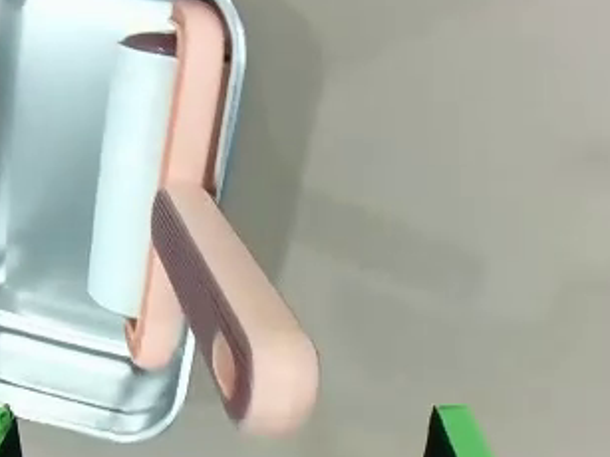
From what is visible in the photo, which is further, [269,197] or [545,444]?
[545,444]

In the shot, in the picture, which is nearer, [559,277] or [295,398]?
[295,398]

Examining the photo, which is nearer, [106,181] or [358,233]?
[106,181]

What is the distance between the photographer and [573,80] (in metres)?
0.28

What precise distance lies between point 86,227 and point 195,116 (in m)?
0.10

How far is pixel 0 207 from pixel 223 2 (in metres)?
0.15

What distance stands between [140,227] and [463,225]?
136mm

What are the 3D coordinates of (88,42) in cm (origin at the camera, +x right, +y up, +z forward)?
(-8.8, 7.7, 28.2)

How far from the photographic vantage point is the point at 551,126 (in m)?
0.29

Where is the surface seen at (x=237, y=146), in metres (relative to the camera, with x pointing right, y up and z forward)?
(-0.028, 0.034, 0.294)

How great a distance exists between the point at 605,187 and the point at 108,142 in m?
0.21

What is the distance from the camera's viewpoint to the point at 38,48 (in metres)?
0.28

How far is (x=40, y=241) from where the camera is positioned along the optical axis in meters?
0.31

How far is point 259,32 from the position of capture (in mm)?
280

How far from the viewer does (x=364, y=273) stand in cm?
31.1

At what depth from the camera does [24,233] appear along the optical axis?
30.9 cm

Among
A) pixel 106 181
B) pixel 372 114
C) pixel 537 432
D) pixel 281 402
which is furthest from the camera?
pixel 537 432

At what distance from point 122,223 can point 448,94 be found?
0.453ft

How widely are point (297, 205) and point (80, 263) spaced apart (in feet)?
0.33

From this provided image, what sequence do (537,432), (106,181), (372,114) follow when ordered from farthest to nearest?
(537,432)
(372,114)
(106,181)

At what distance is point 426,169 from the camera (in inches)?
11.62

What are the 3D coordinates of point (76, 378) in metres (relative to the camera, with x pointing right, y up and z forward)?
(-0.100, -0.066, 0.302)

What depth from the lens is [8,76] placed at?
28.6 centimetres
